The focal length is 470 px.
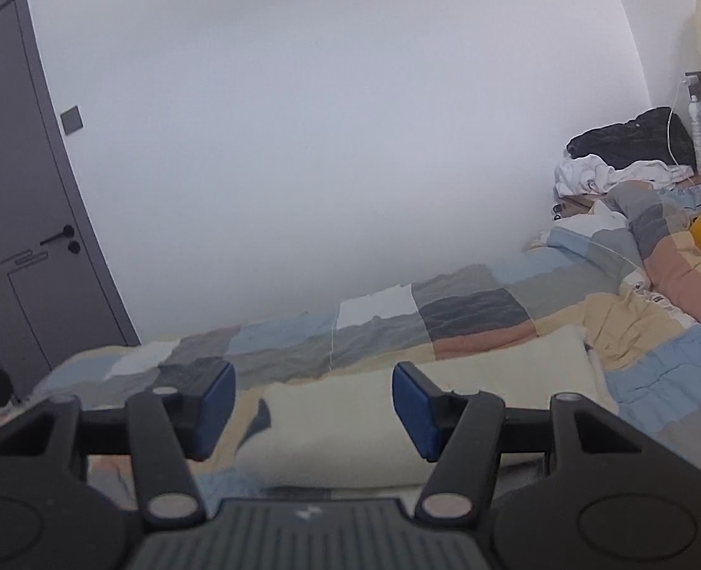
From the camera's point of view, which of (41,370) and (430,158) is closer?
(430,158)

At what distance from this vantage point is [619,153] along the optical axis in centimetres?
125.8

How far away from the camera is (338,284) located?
1.652 m

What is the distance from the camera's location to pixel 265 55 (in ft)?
4.635

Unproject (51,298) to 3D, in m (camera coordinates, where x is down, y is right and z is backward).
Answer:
(0.069, -1.282, -1.734)

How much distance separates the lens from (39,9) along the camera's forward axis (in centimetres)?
134.0

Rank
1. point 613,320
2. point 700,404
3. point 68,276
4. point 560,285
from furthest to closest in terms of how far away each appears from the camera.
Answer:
point 68,276, point 560,285, point 613,320, point 700,404

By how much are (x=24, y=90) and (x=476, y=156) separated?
1.778m

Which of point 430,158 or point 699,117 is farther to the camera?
point 430,158

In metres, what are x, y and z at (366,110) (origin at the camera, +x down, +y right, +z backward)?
(-0.569, 0.059, -1.465)

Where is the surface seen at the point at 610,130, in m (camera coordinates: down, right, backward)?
(-0.489, 0.863, -1.315)

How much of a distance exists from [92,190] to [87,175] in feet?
0.211

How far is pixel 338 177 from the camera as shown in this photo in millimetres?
1539

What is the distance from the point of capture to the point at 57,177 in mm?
1567

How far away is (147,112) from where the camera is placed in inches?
58.33

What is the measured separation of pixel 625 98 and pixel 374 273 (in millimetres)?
1134

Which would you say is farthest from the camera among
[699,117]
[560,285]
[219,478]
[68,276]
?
[68,276]

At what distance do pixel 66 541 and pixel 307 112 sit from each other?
1.552 meters

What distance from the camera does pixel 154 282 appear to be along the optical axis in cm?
168.6

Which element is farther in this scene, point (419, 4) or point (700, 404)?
point (419, 4)

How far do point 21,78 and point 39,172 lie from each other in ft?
1.369

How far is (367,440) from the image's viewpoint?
1.877 ft

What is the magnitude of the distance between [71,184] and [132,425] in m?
1.871
